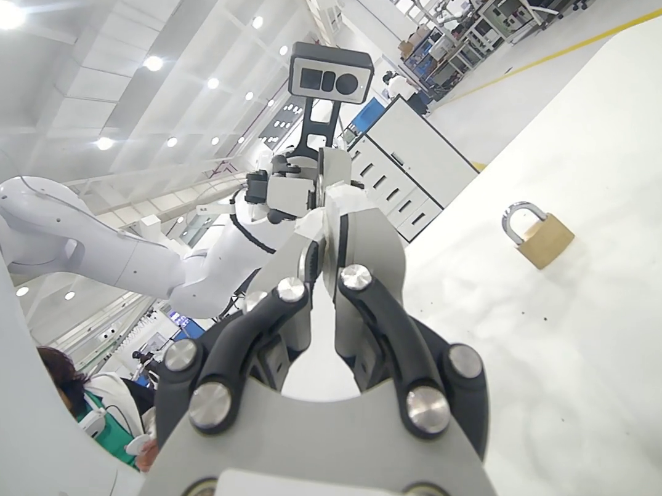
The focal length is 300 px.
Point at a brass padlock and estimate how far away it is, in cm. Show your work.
Location: (547, 237)
Edge pixels: (518, 248), (550, 213)
Size in the image = √((550 − 518)² + (248 − 213)²) = 47 px
Real size ≈ 4.2 cm
Depth = focal length × real size / size in the image = 300 × 4.2 / 47 = 26.8 cm
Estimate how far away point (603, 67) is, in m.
0.406
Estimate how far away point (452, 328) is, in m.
0.308
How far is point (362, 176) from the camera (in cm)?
217.6
